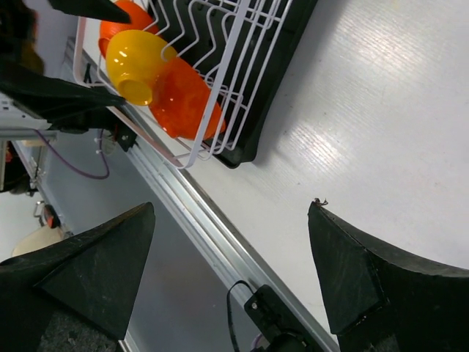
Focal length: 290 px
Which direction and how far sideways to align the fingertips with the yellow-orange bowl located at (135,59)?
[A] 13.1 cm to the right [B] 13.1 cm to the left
B

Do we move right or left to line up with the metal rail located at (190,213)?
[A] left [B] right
A

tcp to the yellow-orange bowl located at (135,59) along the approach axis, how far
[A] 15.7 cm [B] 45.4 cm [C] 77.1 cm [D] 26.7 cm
D

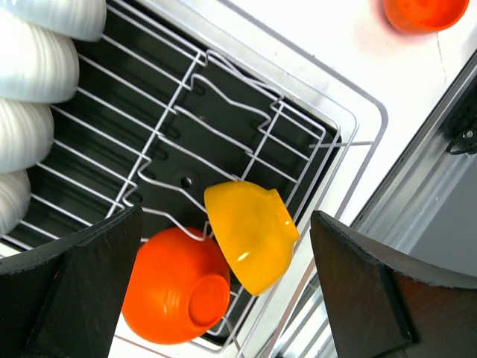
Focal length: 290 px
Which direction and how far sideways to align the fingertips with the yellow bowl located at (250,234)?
1.6 cm to the right

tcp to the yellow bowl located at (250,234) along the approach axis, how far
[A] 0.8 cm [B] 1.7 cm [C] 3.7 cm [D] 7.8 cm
C

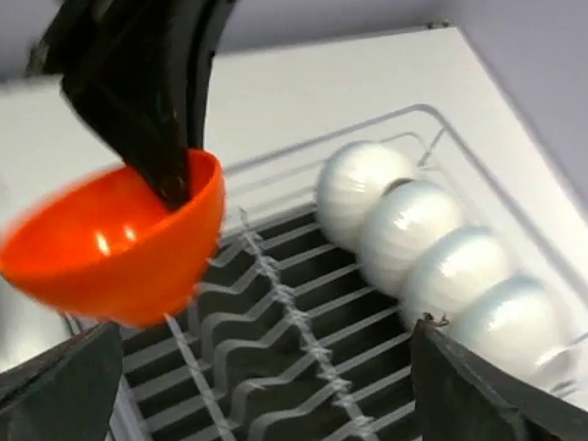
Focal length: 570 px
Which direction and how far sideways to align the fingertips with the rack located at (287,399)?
0.8 cm to the right

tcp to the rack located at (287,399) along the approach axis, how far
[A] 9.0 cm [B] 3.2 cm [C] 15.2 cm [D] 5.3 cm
C

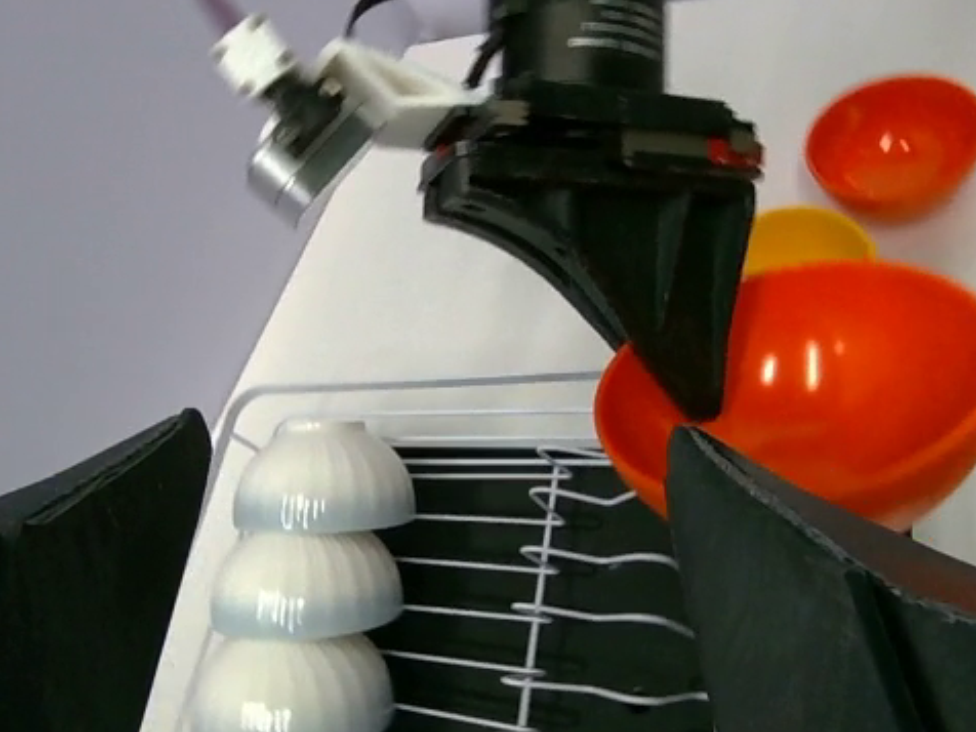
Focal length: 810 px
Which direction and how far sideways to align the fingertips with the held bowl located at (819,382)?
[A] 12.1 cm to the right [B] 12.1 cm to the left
A

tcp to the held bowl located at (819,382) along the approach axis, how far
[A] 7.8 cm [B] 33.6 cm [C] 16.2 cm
A

